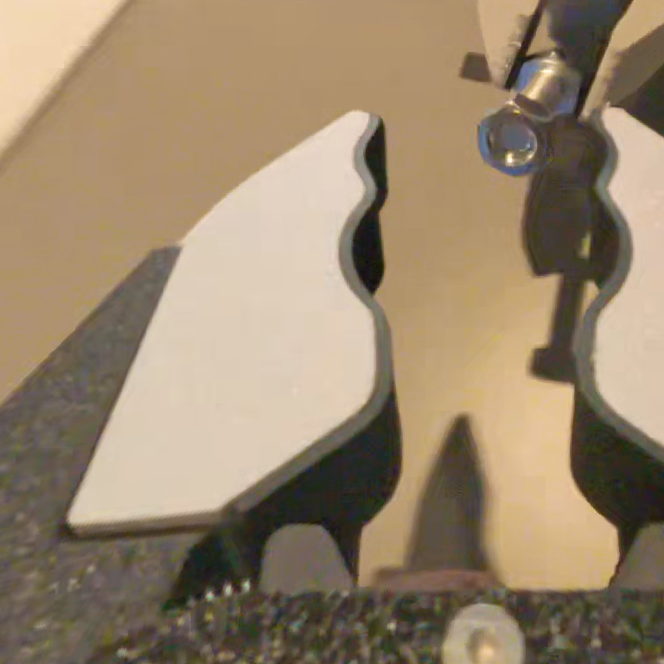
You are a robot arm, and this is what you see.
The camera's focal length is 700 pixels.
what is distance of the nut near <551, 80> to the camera About 15.9 cm
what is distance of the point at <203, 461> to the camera About 7.4 cm
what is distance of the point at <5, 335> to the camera About 28.0 cm
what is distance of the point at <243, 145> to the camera About 28.7 cm
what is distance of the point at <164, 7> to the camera About 34.9 cm
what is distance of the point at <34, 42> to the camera About 35.8 cm
